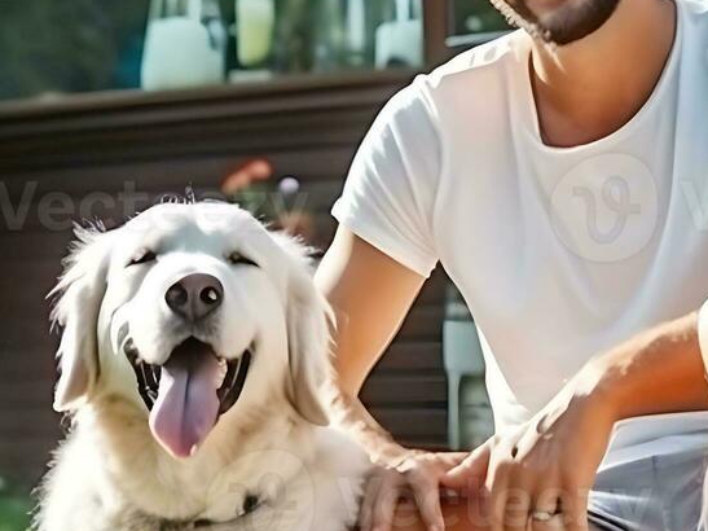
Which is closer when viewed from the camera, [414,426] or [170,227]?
[170,227]

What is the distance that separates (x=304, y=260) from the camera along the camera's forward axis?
250 centimetres

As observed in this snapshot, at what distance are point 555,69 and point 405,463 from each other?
0.67 metres

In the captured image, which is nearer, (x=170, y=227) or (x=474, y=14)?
(x=170, y=227)

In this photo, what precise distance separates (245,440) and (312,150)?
3709 mm

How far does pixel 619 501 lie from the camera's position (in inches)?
85.8

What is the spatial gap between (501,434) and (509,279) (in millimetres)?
410

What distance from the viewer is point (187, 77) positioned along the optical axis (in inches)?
260

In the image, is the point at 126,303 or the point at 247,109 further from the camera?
the point at 247,109

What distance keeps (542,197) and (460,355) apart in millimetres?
2777

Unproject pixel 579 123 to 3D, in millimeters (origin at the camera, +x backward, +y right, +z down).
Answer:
(-2495, 347, -219)

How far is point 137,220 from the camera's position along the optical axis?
2.49 meters

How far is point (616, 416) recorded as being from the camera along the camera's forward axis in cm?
194

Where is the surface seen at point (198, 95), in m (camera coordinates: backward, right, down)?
(-6.19, -0.59, -0.65)

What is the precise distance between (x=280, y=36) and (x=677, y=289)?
449 centimetres

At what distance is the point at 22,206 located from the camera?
6.56 meters

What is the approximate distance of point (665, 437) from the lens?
7.38ft

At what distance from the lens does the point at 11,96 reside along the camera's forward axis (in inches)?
275

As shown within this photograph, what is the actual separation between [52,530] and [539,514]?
2.87 feet

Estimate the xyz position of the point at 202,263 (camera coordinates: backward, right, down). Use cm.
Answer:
(-230, -21, 0)

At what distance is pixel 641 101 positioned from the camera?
97.0 inches
